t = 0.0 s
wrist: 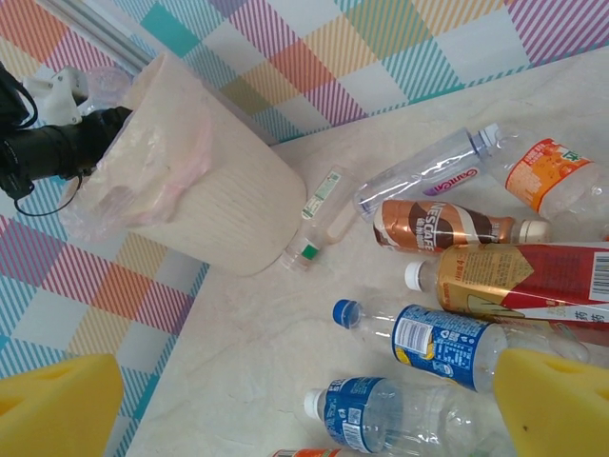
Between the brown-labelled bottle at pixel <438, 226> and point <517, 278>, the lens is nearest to point <517, 278>.
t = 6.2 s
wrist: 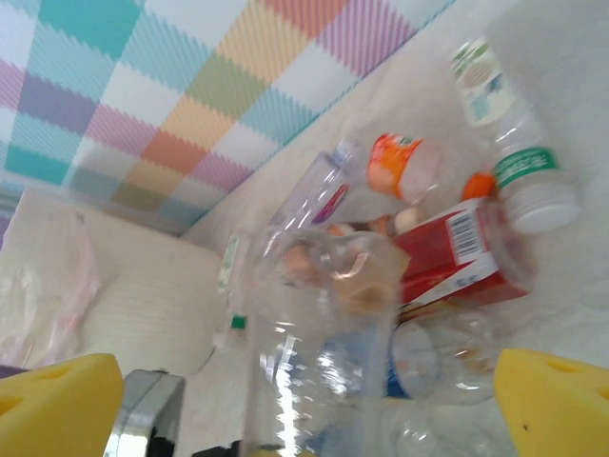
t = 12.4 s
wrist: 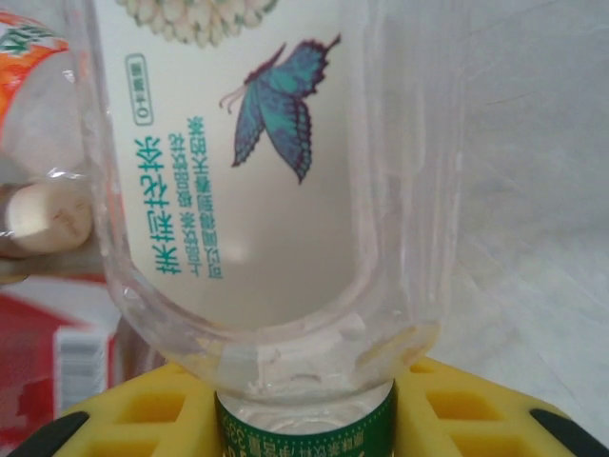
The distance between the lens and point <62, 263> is 187mm.
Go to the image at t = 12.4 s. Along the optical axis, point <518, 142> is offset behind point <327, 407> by 68mm.
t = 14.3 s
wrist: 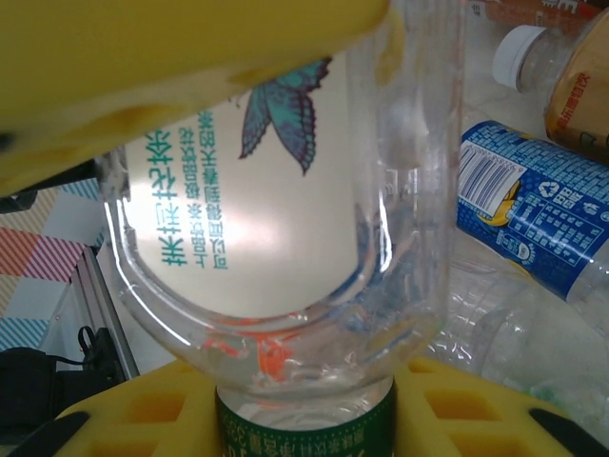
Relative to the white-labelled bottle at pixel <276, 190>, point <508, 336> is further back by 143mm.
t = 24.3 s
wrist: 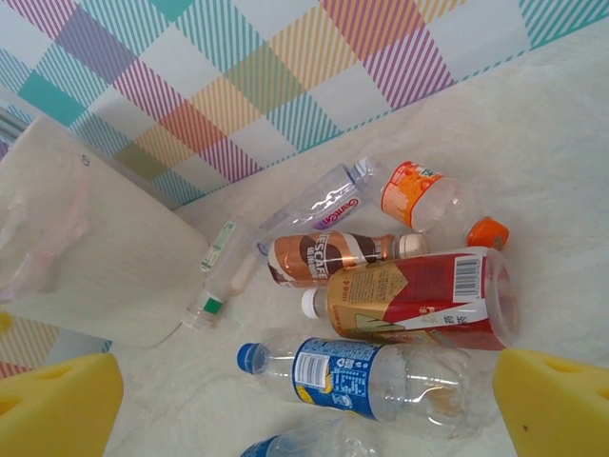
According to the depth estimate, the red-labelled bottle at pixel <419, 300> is 271mm from the camera.
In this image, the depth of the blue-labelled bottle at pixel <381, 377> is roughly 265mm.
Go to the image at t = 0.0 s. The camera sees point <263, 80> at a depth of 683mm.
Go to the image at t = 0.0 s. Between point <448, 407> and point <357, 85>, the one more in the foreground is point <448, 407>.
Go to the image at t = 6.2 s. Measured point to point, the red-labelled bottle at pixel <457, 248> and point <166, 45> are 413mm apart.
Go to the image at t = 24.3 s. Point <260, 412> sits 392mm from the camera.
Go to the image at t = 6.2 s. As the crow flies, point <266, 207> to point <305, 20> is 265mm.
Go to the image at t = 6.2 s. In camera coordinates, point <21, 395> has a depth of 69mm.
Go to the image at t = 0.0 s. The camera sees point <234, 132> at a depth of 544mm.
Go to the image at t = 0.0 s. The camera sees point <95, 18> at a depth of 674mm.
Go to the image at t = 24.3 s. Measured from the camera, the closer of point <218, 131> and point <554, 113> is point <554, 113>.
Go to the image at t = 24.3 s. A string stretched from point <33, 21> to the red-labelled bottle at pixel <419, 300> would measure 615mm.
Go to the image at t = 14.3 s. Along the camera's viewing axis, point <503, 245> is 166mm out.
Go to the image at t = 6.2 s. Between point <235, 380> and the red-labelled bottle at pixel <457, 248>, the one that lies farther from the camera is point <235, 380>.
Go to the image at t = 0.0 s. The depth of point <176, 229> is 529mm.
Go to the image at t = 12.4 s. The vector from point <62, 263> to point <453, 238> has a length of 184mm.
